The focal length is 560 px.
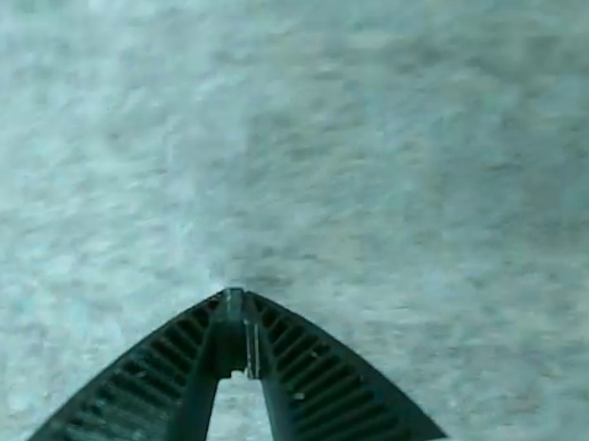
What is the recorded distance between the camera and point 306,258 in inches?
5.01

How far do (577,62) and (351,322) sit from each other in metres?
0.07

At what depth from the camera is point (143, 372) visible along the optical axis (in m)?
0.10

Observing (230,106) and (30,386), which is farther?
(30,386)

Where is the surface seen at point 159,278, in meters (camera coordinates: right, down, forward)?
(-0.031, 0.013, 0.128)

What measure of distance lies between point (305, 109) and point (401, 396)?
5.6 centimetres

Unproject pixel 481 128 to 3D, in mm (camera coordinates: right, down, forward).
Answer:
(38, -19, 114)

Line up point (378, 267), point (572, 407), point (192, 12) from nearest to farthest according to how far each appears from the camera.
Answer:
point (192, 12)
point (378, 267)
point (572, 407)

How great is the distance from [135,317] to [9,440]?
57mm

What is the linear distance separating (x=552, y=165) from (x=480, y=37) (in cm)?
3.2

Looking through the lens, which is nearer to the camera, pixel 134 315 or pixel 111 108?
pixel 111 108

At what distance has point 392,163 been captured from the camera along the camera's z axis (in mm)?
117

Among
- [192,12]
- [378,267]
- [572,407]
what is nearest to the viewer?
[192,12]

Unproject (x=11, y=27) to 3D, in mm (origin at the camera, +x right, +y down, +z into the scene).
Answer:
(-52, -36, 101)

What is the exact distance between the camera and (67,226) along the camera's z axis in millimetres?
121

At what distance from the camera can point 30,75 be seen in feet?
0.34

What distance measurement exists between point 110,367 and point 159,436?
0.060 ft

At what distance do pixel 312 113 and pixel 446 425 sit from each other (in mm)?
97

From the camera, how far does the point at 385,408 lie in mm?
89

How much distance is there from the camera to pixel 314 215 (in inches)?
4.80

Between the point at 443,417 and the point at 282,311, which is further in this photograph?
the point at 443,417

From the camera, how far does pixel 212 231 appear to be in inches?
4.84

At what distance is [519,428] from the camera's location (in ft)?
0.52
